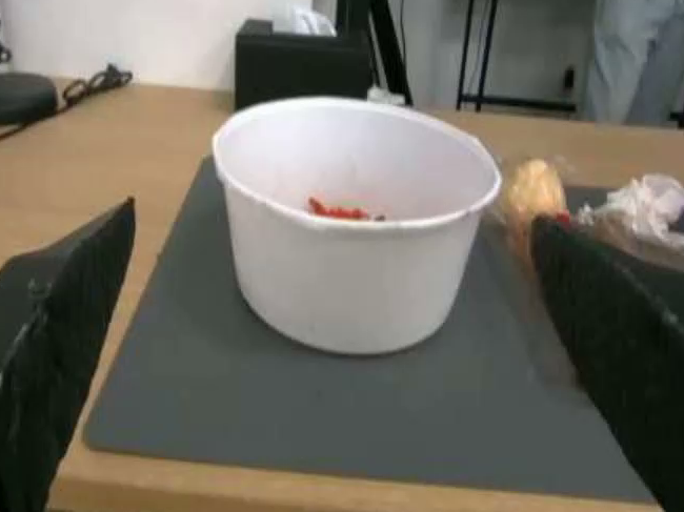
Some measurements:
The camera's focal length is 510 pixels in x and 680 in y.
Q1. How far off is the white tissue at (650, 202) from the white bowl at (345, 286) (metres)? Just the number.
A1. 0.396

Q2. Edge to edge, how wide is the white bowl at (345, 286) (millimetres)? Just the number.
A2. 188

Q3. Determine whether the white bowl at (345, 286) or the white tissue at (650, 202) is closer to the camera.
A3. white bowl

